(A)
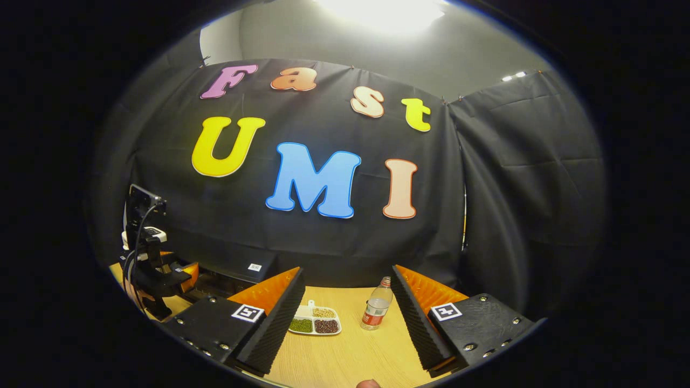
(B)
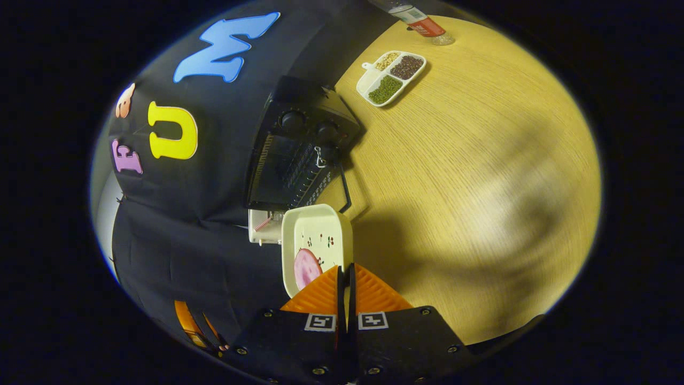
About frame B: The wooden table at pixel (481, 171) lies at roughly one hundred thirty-two millimetres from the camera.
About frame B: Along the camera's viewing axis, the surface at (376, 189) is two hundred sixty-three millimetres out.
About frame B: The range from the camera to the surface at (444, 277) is one hundred forty-nine millimetres.
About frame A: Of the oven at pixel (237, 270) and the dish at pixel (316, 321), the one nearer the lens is the oven.
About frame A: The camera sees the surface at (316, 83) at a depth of six hundred thirty-five millimetres.
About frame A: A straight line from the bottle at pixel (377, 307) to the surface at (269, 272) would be two hundred eighty-two millimetres long.
